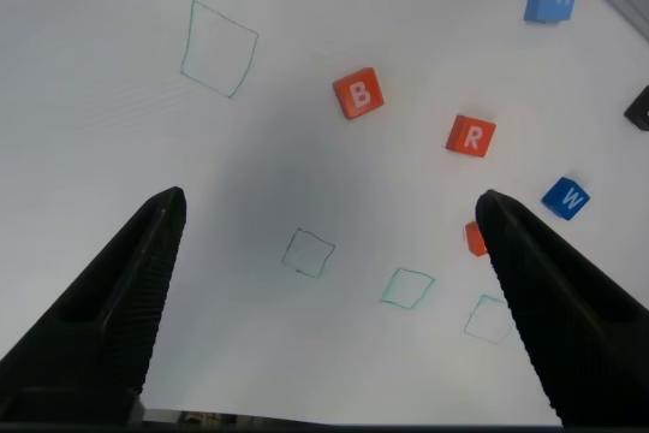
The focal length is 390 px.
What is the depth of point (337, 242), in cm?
35.3
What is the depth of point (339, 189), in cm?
33.4
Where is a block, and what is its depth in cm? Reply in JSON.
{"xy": [357, 88], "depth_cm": 28.9}
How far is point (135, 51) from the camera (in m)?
0.270
